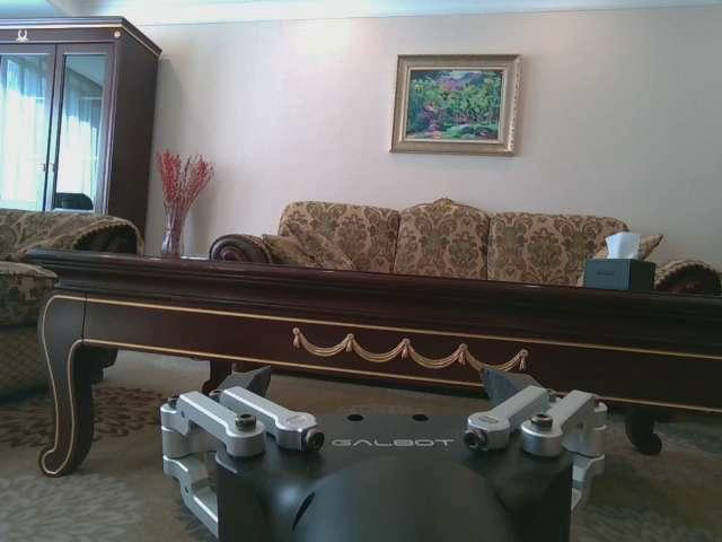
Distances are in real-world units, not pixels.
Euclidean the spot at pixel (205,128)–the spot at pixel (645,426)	312 cm
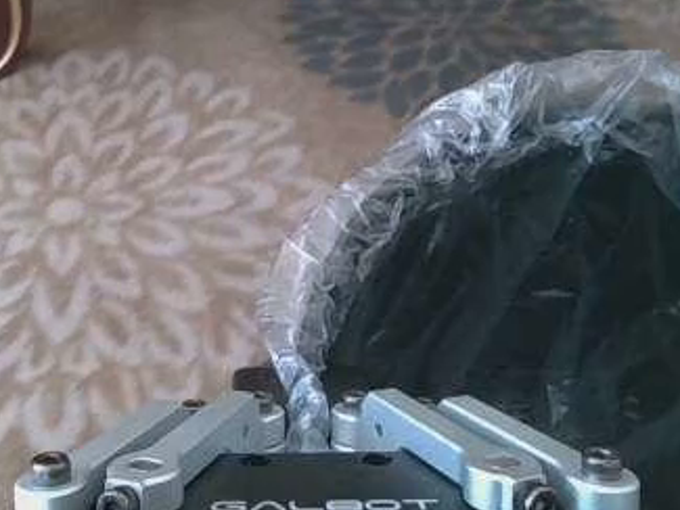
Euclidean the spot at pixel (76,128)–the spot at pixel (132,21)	18 cm
